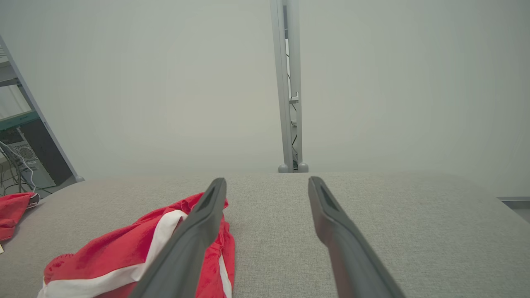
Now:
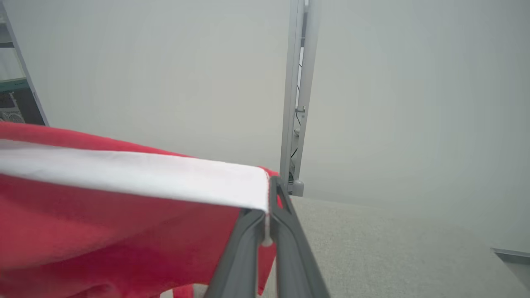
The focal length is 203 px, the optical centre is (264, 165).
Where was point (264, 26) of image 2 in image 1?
[249, 25]
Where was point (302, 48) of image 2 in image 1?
[286, 39]
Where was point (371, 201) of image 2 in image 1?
[373, 171]
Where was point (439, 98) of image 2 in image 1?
[419, 64]
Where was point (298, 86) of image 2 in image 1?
[288, 75]
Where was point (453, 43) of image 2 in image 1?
[423, 12]
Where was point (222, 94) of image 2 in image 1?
[220, 94]
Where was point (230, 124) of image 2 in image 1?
[232, 121]
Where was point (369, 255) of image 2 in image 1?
[373, 204]
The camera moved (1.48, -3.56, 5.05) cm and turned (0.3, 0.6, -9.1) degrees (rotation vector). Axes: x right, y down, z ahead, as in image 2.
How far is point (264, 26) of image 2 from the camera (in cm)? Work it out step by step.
Match in image 1: (249, 25)
Lens distortion: small
Corrected for the turn = (249, 25) rotated by (-0.3, -0.6, 9.1) degrees = (269, 26)
Disparity in x = 269 - 264 = 5 px, too small to triangulate
Estimated depth ≈ 54.1 cm
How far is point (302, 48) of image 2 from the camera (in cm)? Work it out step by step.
Match in image 1: (286, 39)
Lens distortion: small
Corrected for the turn = (286, 39) rotated by (-0.3, -0.6, 9.1) degrees = (303, 46)
Disparity in y = 46 - 48 = -2 px, too small to triangulate
Estimated depth ≈ 56.3 cm
